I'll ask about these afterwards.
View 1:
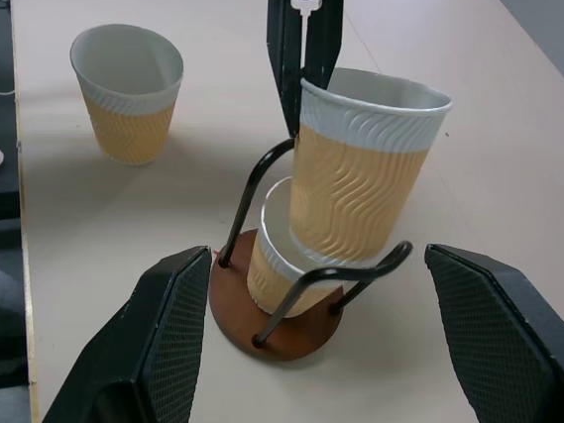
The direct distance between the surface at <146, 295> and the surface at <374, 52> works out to 52 cm.
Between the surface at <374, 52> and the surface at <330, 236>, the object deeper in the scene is the surface at <374, 52>.
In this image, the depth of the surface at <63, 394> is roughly 6 cm.
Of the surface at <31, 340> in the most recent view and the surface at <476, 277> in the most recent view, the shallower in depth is the surface at <476, 277> in the most recent view.
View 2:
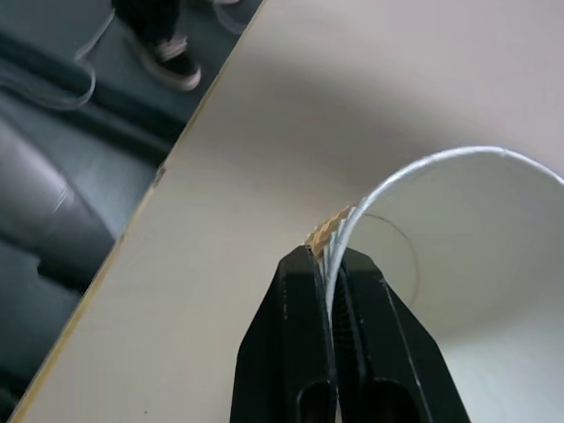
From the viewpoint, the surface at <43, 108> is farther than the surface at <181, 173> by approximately 71 cm.
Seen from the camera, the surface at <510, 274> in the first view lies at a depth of 8 cm.
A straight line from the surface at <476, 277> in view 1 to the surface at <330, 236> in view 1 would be 12 cm long.
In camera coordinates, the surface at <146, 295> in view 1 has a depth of 7 cm.
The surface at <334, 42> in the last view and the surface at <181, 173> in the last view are 13 cm apart.
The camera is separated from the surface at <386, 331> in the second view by 6 cm.
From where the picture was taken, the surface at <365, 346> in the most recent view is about 6 cm away.
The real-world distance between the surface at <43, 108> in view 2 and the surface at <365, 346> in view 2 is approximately 105 cm.
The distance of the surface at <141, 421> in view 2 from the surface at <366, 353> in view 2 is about 13 cm.
